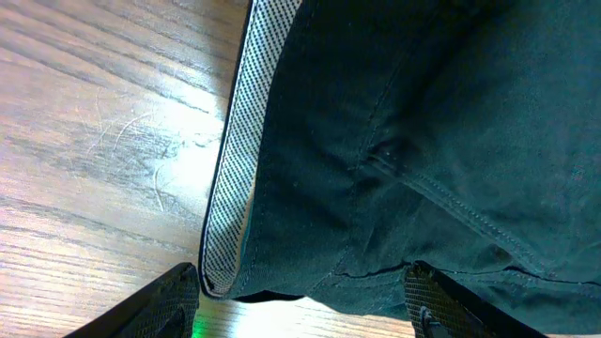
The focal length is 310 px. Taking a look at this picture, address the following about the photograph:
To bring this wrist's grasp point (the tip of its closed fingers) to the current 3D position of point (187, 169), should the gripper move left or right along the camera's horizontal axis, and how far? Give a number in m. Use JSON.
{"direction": "left", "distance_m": 0.056}

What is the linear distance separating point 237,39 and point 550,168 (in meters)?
0.164

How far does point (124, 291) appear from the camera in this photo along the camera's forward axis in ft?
0.590

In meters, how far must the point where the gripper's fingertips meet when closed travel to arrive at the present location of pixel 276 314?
0.123

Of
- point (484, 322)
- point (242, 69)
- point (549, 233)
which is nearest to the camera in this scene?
point (484, 322)

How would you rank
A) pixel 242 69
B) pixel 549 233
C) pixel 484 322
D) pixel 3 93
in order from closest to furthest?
pixel 484 322 → pixel 242 69 → pixel 3 93 → pixel 549 233

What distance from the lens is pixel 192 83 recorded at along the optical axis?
0.130 metres

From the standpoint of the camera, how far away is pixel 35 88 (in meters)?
0.125

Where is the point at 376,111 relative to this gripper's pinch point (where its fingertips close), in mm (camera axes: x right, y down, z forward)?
(33, -59, 39)

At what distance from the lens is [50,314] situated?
0.183 m

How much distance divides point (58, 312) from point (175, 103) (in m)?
0.155

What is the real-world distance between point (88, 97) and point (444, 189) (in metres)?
0.168

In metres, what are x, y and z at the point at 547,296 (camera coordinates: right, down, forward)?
(0.159, 0.083, 0.198)

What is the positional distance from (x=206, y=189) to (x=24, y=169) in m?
0.083

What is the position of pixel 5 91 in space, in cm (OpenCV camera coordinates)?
(-12.3, -3.2, 12.5)

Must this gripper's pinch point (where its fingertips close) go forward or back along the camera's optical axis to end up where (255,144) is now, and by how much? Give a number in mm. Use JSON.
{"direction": "forward", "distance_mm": 20}

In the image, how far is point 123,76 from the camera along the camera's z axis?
126 mm

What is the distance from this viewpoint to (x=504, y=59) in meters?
0.129

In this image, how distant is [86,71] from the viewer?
0.408ft

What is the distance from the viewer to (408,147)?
0.463 ft

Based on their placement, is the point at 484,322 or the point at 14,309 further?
the point at 14,309

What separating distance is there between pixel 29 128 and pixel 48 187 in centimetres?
3.0

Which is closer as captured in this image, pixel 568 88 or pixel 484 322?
pixel 484 322

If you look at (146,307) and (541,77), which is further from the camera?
(541,77)

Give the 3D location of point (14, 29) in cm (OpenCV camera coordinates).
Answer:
(-11.0, -5.3, 11.6)

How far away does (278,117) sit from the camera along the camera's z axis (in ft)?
0.384

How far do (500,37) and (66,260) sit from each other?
9.51 inches
